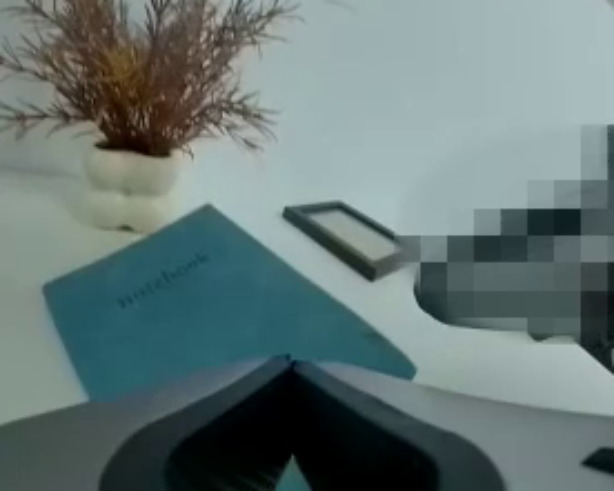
(1) From the camera, how far is the spot at pixel (572, 123) (centimeters)? Round it. Tell me briefly.
Solution: The estimated depth of the spot at pixel (572, 123) from the camera is 65 centimetres.
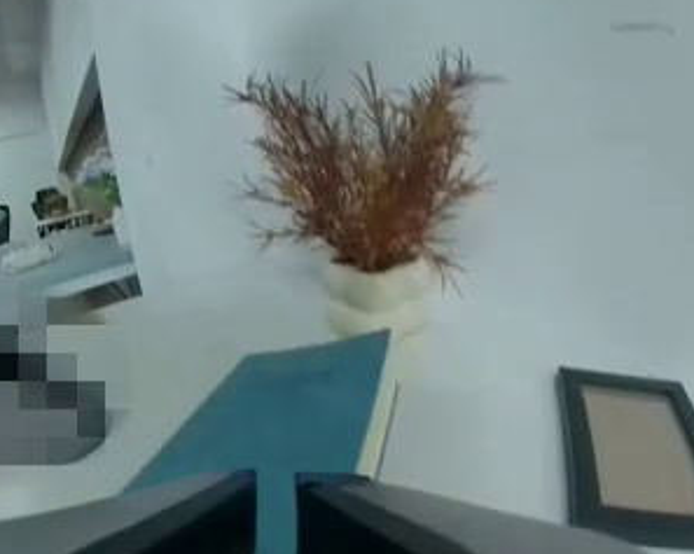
(2) From the camera, how far is the spot at pixel (59, 487) (centimeters)? Round it. Tell me briefly.
Solution: The estimated depth of the spot at pixel (59, 487) from the camera is 18 centimetres.
